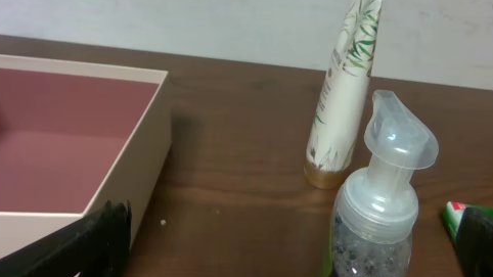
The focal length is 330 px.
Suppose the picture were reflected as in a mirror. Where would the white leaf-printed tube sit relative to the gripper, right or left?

Left.

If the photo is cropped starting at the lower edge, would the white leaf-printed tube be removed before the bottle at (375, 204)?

No.

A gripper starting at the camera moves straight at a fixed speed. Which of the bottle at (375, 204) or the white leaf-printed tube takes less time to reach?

The bottle.

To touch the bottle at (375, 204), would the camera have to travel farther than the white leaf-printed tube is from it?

No.

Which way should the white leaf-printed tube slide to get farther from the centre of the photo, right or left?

Right.

